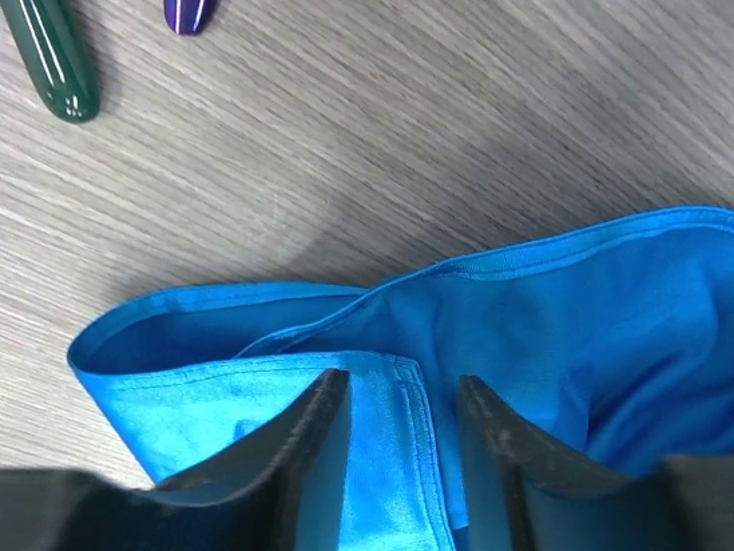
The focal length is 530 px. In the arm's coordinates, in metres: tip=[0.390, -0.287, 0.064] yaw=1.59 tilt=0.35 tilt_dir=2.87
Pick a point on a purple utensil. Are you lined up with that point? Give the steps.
Purple utensil: at (185, 26)
Where the gripper would land: (401, 388)
Offset right in the picture ≈ -0.052 m
Offset up in the picture ≈ 0.089 m
Picture right, in the arm's axes = (cos(yaw), sin(yaw)) = (cos(1.59), sin(1.59)) = (-0.019, 1.000)
Picture up, in the arm's axes = (-sin(yaw), cos(yaw)) = (-1.000, -0.019)
Move = offset right × picture right + offset up × picture up = -0.052 × (-0.019, 1.000) + 0.089 × (-1.000, -0.019) = (-0.088, -0.054) m
New position = tip + move = (0.390, -0.287) + (-0.088, -0.054) = (0.302, -0.341) m
Length of the move = √((-0.088)² + (-0.054)²) = 0.103 m
Lined up (within 0.02 m)? 0.103 ≥ 0.02, so no
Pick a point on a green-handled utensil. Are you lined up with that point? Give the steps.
Green-handled utensil: at (44, 27)
Where the gripper would land: (401, 388)
Offset right in the picture ≈ -0.084 m
Offset up in the picture ≈ 0.089 m
Picture right, in the arm's axes = (cos(yaw), sin(yaw)) = (cos(1.59), sin(1.59)) = (-0.019, 1.000)
Picture up, in the arm's axes = (-sin(yaw), cos(yaw)) = (-1.000, -0.019)
Move = offset right × picture right + offset up × picture up = -0.084 × (-0.019, 1.000) + 0.089 × (-1.000, -0.019) = (-0.087, -0.086) m
New position = tip + move = (0.390, -0.287) + (-0.087, -0.086) = (0.303, -0.373) m
Length of the move = √((-0.087)² + (-0.086)²) = 0.122 m
Lined up (within 0.02 m)? 0.122 ≥ 0.02, so no
